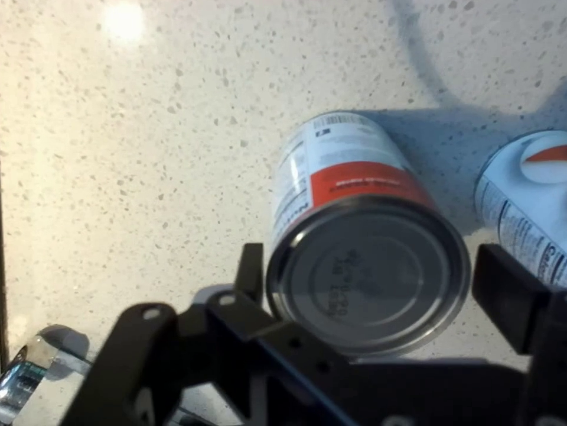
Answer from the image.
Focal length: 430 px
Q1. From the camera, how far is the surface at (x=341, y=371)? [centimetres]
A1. approximately 8.3 cm

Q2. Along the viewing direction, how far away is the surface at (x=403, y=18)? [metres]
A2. approximately 0.217 m

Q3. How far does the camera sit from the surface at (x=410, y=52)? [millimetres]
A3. approximately 225 mm

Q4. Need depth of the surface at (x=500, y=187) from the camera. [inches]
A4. approximately 9.1 in

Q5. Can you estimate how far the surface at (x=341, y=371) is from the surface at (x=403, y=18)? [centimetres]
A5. approximately 19.2 cm

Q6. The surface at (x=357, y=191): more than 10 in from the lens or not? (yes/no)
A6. no

